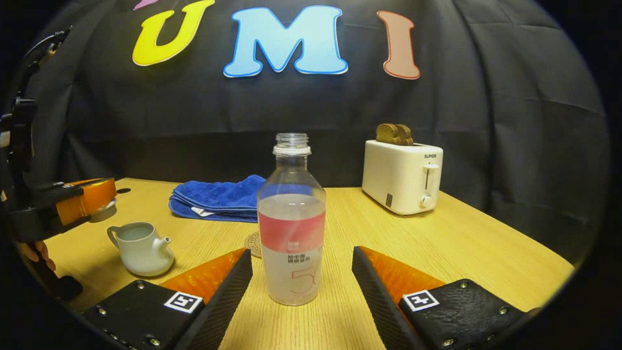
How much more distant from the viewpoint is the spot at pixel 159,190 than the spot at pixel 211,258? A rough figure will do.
0.25 m
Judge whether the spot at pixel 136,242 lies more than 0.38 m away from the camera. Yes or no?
no
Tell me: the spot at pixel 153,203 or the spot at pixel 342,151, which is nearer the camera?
the spot at pixel 153,203
